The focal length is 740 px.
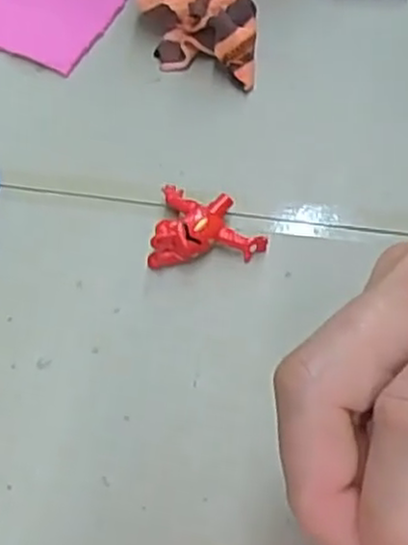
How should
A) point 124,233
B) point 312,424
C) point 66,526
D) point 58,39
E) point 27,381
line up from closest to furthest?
point 312,424, point 66,526, point 27,381, point 124,233, point 58,39

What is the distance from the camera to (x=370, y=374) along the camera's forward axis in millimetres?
172

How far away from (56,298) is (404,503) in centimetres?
18.8

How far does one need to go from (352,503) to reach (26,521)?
0.458ft

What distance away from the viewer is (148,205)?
1.078ft

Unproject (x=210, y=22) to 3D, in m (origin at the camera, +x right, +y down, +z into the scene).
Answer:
(0.003, -0.120, 0.351)

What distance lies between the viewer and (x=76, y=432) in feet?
0.920

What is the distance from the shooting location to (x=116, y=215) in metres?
0.327

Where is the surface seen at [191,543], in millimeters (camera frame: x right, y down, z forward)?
(-4, 92, 261)

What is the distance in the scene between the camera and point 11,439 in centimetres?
28.0

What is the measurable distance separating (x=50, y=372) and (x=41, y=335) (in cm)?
1.7

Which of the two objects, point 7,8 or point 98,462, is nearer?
point 98,462

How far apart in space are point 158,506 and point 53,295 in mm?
96

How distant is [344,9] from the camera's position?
1.263ft

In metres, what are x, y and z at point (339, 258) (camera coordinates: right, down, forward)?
(0.056, -0.006, 0.316)

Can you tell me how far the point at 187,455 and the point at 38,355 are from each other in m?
0.072

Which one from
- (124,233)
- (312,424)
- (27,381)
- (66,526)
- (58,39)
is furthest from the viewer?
(58,39)

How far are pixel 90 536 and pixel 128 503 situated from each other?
0.67 inches

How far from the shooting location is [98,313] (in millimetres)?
306

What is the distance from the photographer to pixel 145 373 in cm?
29.1

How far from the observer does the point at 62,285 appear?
312 millimetres

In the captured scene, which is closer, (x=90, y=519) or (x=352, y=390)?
(x=352, y=390)
